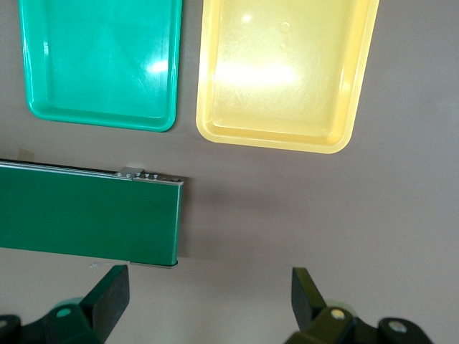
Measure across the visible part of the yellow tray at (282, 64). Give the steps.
Real size ≈ 26.3 cm
Edge pixels: (200, 66), (362, 77)
Apparent size = √((362 - 200)² + (77 - 66)²) = 162 px
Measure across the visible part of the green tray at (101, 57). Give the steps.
Real size ≈ 25.0 cm
Edge pixels: (24, 65), (177, 65)
Apparent size = 177 - 24 = 153 px
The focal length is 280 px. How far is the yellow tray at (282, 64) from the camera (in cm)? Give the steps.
Depth = focal length · real size / apparent size = 280 · 26.3 / 162 = 45.5 cm
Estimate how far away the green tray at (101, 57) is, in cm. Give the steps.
Depth = focal length · real size / apparent size = 280 · 25.0 / 153 = 45.8 cm
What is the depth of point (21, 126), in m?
0.50
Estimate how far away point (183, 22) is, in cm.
45.4
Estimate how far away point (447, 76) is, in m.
0.47
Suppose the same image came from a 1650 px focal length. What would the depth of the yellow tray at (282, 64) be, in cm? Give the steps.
Depth = focal length · real size / apparent size = 1650 · 26.3 / 162 = 267.9 cm
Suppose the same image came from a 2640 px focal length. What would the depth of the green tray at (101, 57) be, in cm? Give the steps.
Depth = focal length · real size / apparent size = 2640 · 25.0 / 153 = 431.4 cm
